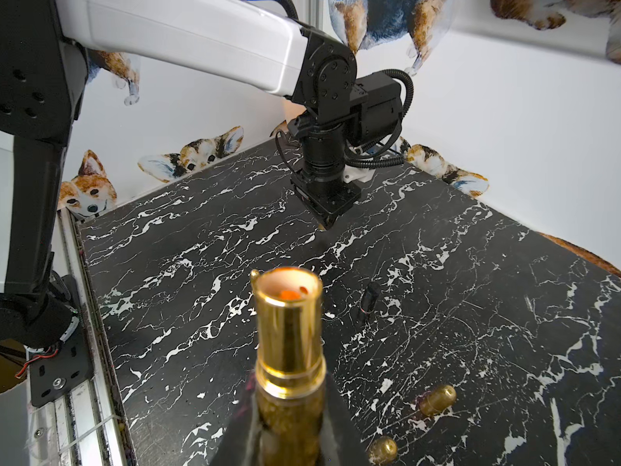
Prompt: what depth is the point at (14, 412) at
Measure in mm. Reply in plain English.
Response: The depth of the point at (14, 412) is 309mm.

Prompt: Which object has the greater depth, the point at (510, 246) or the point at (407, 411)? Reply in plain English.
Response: Measured from the camera, the farther of the point at (510, 246) and the point at (407, 411) is the point at (510, 246).

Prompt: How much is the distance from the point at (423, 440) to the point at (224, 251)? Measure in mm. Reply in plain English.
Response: The 3D distance between the point at (423, 440) and the point at (224, 251) comes to 395mm.

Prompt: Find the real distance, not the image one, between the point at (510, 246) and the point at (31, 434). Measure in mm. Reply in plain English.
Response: The real-world distance between the point at (510, 246) and the point at (31, 434) is approximately 761mm.

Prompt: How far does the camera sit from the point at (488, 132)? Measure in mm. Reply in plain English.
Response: The estimated depth of the point at (488, 132) from the camera is 533mm.

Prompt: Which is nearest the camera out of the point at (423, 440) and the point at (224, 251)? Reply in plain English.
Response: Comparing how far the point at (423, 440) and the point at (224, 251) are from the camera, the nearer is the point at (423, 440).

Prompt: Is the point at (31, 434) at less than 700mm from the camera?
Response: yes

